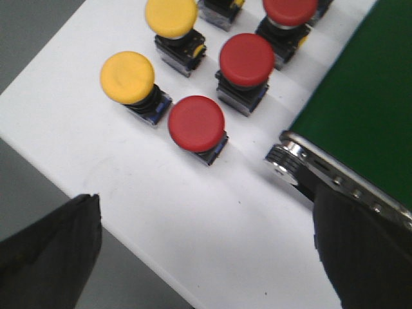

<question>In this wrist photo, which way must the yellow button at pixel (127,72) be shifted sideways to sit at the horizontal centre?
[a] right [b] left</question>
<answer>[a] right</answer>
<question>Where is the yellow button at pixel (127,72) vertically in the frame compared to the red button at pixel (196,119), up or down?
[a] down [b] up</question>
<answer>[b] up</answer>
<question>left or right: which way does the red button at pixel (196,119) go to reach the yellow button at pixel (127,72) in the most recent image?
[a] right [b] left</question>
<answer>[b] left</answer>
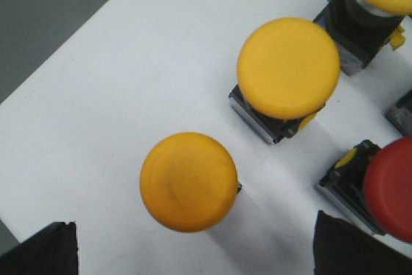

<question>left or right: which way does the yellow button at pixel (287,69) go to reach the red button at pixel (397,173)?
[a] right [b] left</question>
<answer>[a] right</answer>
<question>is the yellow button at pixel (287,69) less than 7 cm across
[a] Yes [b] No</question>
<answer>[a] Yes</answer>
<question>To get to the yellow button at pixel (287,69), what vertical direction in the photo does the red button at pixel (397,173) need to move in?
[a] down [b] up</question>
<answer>[b] up</answer>
